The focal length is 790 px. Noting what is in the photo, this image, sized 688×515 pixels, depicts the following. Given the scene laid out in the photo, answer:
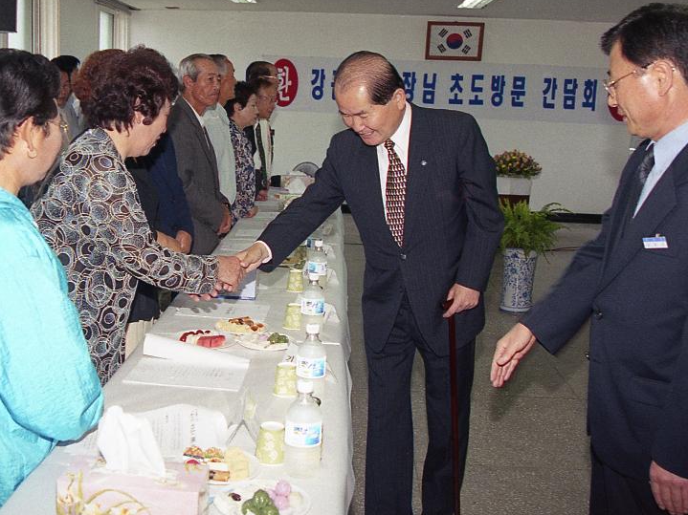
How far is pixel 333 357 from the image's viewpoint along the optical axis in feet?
7.47

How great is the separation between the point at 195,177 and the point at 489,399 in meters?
1.92

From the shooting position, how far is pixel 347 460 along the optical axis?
175 cm

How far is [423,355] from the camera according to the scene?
2784 mm

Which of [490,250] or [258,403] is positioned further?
[490,250]

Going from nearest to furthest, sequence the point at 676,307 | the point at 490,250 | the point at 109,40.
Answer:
1. the point at 676,307
2. the point at 490,250
3. the point at 109,40

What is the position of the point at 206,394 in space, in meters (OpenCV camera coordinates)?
(-0.34, 0.34, 1.94)

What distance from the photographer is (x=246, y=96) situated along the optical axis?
18.5 ft

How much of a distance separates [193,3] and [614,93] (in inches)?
385

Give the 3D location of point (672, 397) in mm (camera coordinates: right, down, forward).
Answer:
(650, 279, 1681)

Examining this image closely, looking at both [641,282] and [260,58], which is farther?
[260,58]

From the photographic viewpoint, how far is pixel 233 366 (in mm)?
2134

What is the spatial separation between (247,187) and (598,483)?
3.39 m

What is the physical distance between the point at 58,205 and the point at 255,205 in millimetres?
3176

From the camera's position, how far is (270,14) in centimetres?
1153

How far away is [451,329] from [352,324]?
118 inches

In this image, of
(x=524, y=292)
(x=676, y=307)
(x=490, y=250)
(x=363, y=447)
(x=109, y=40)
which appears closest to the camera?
(x=676, y=307)

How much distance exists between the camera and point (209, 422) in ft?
5.53

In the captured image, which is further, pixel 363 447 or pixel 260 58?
pixel 260 58

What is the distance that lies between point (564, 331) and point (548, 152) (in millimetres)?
10560

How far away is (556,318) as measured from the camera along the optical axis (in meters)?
2.10

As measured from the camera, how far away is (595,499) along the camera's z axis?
2058 mm

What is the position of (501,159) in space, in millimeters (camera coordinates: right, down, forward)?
(1755, -1115, 9114)
